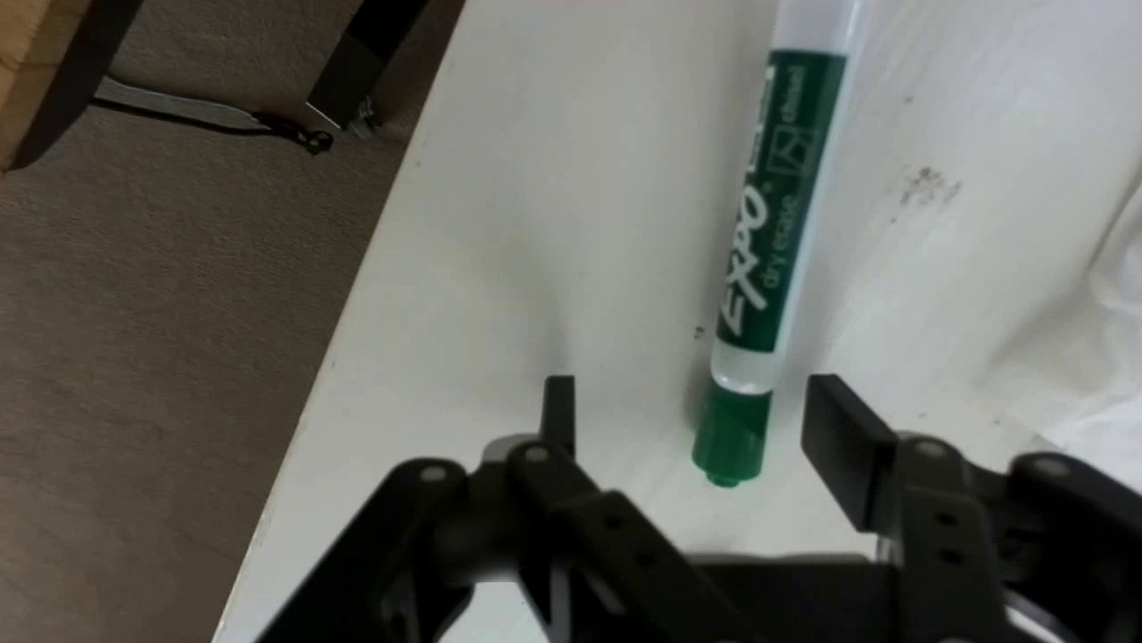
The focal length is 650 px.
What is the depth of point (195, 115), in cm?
112.5
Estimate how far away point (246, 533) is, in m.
1.487
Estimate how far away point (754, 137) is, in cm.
15.2
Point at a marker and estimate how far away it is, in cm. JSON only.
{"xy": [776, 224], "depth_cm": 14.1}
